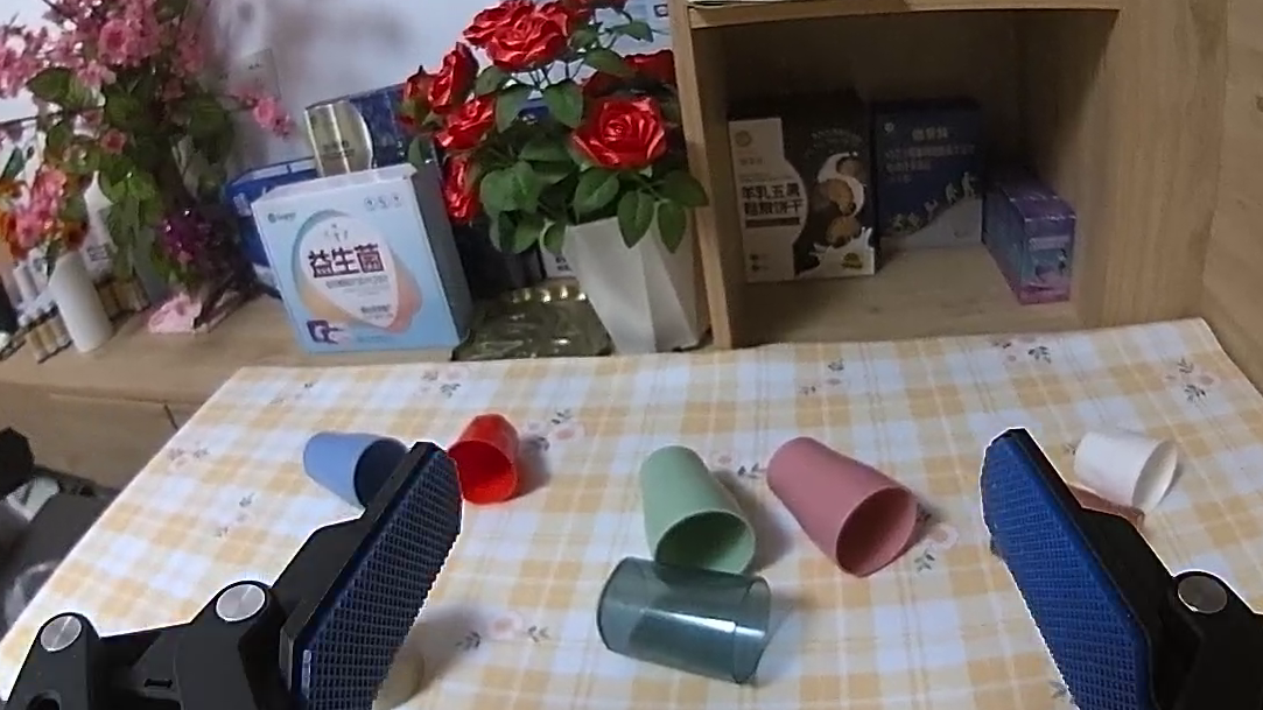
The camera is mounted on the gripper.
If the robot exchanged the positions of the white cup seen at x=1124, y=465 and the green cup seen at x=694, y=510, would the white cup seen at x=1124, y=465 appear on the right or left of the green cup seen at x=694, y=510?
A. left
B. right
A
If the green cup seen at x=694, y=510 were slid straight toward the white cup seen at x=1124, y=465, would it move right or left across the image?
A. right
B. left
A
